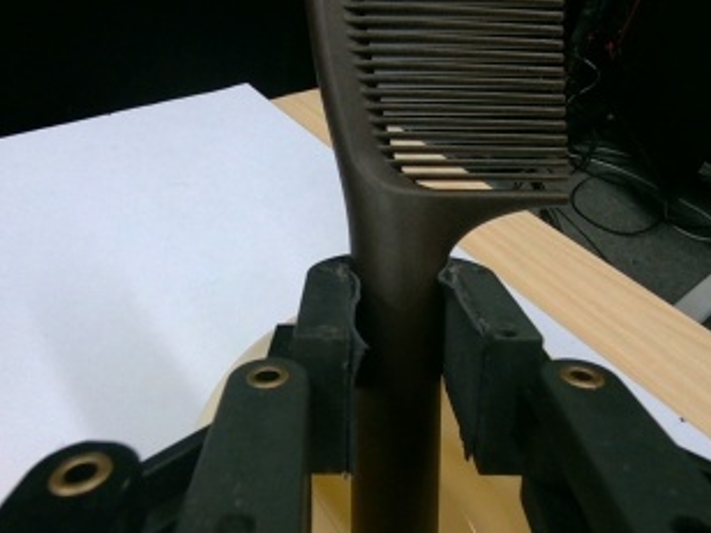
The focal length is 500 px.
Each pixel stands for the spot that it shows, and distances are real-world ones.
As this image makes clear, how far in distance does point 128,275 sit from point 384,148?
215 mm

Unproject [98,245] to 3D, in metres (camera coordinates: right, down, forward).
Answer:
(-0.145, -0.012, 0.281)

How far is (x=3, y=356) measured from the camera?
0.733ft

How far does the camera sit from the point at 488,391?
75mm

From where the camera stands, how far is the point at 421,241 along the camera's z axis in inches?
3.71

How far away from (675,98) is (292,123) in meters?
1.365

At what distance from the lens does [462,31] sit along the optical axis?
96mm

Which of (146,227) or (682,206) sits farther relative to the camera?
(682,206)

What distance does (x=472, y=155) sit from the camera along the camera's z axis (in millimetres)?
97

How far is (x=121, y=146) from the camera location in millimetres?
354

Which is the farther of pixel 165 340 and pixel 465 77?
pixel 165 340

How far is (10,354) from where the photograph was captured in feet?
0.738

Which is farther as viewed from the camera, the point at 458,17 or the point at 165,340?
the point at 165,340

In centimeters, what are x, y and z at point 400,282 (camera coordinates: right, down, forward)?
(0.8, 0.3, 9.5)

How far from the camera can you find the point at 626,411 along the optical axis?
6.3cm

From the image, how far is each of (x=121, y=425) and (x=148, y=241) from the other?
118 millimetres
